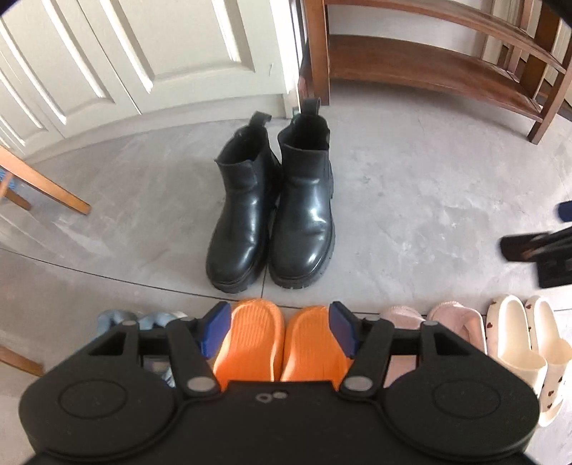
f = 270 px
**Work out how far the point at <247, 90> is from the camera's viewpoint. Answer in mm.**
499 mm

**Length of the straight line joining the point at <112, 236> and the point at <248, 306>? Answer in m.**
0.366 m

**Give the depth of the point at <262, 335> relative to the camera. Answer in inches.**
14.1 in

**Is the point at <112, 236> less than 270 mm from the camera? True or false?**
false

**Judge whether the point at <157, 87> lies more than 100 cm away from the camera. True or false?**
false

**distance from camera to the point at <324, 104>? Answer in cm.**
58.3 cm

